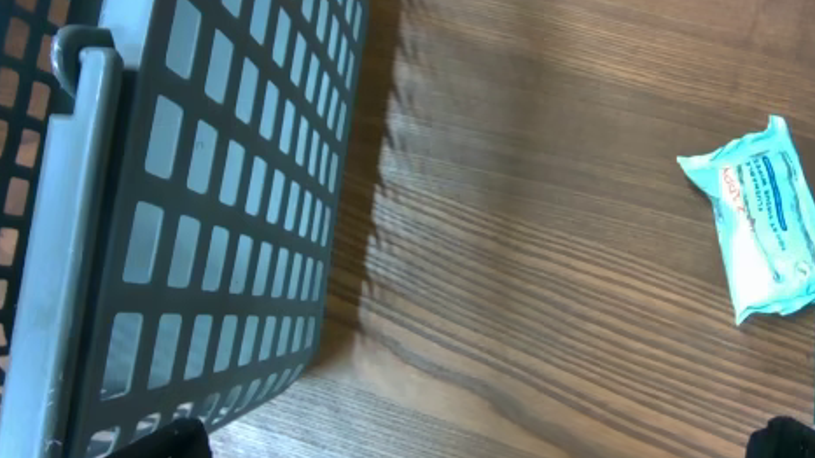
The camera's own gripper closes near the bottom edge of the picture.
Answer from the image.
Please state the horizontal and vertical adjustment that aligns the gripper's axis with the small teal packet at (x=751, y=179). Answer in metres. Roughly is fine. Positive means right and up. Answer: (0.17, -0.05)
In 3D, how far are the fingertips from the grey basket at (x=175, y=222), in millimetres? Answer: 158
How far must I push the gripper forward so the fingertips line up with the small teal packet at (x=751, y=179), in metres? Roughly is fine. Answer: 0.27
